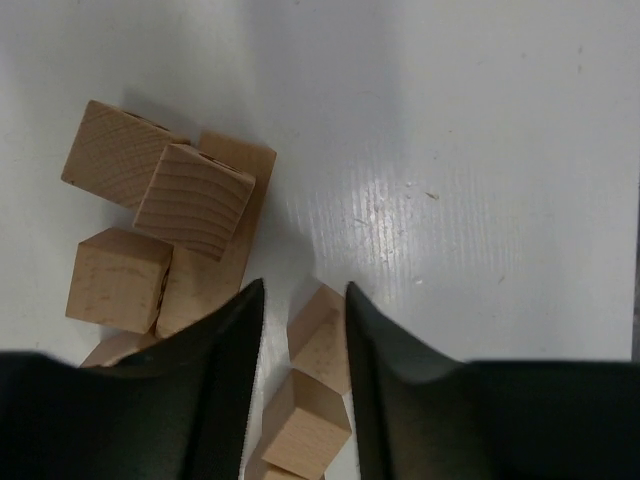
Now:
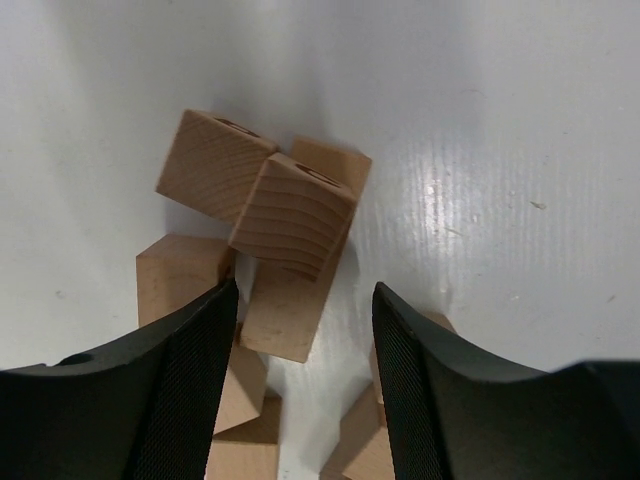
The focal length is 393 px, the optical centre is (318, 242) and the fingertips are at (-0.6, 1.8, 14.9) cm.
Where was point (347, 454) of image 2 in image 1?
[267, 439]
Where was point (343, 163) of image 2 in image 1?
[249, 155]
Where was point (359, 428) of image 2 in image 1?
[278, 413]
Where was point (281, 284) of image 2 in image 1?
[194, 271]
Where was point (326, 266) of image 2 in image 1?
[229, 246]
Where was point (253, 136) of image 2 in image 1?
[162, 129]
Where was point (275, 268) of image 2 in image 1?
[182, 250]
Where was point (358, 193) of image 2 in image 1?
[264, 183]
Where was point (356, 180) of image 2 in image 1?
[261, 171]
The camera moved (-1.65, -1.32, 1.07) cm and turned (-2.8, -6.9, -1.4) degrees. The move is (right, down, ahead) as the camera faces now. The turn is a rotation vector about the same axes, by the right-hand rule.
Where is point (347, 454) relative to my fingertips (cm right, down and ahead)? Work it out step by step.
Match in image 1: (267, 439)
Lens distortion: small
With the camera's turn undone = (267, 439) rotated by (2.8, 6.9, 1.4) degrees = (311, 413)
Shift in y = 413 - 454 = -41 px
Pixels from centre = 413 - 242 = 171 px
Depth = (focal length * move down - pixels from centre * move ahead) / shift = (393 * (-1.32) - 171 * 1.07) / (-41) = (-518.76 - 182.97) / (-41) = -701.73 / (-41) = 17.1 cm
Right of the camera = (x - centre x) * depth / focal length = (347 - 318) * 17.1 / 393 = 1.3 cm
Down from the camera = (y - centre y) * depth / focal length = (454 - 242) * 17.1 / 393 = 9.2 cm
Offset = (right, down, depth) - fingertips = (1.3, 9.2, 17.1) - (-0.6, 1.8, 14.9) = (1.9, 7.4, 2.2) cm
Between the fingers? no
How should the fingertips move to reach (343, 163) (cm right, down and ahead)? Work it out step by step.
Match in image 1: (249, 155)
Lens distortion: small
With the camera's turn undone = (249, 155) rotated by (2.8, 6.9, 1.4) degrees = (299, 135)
Shift in x = 299 - 343 = -44 px
Pixels from centre = 299 - 318 = -19 px
Depth = (focal length * move right - pixels from centre * move ahead) / shift = (393 * (-1.65) - (-19) * 1.07) / (-44) = (-648.45 - (-20.33)) / (-44) = -628.12 / (-44) = 14.3 cm
Right of the camera = (x - centre x) * depth / focal length = (343 - 318) * 14.3 / 393 = 0.9 cm
Down from the camera = (y - centre y) * depth / focal length = (163 - 242) * 14.3 / 393 = -2.9 cm
Offset = (right, down, depth) - fingertips = (0.9, -2.9, 14.3) - (-0.6, 1.8, 14.9) = (1.5, -4.7, -0.6) cm
Between the fingers? no
